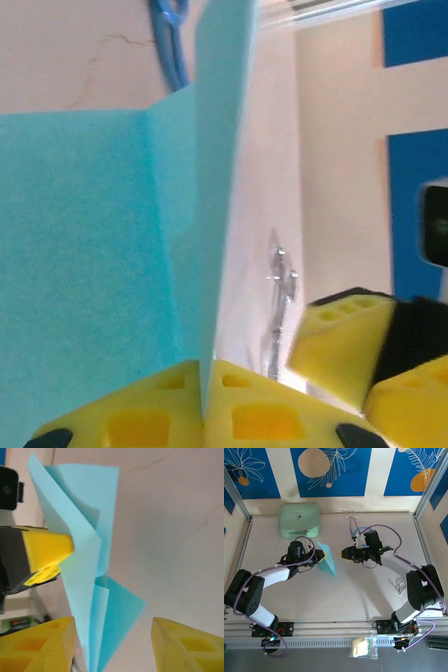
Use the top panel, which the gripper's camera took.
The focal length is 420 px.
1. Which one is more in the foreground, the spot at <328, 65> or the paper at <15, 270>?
The paper at <15, 270>
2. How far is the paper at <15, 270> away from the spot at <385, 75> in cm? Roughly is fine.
66 cm
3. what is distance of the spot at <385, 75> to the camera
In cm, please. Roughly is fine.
69 cm
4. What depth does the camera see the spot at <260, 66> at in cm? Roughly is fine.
53 cm
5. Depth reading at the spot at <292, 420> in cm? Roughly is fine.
7 cm
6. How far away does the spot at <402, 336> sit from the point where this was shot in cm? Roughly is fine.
21 cm
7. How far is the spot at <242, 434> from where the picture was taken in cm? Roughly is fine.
7 cm
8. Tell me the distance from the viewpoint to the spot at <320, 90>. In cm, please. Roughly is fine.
72 cm
